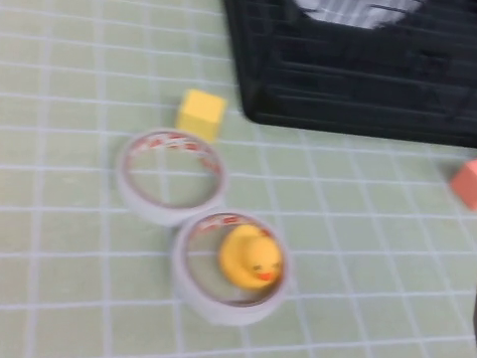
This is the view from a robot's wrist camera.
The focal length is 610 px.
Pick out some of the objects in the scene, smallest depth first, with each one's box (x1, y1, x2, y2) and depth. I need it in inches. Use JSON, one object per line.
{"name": "yellow rubber duck", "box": [219, 224, 283, 290], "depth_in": 17.8}
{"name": "yellow block", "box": [175, 89, 226, 142], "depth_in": 21.2}

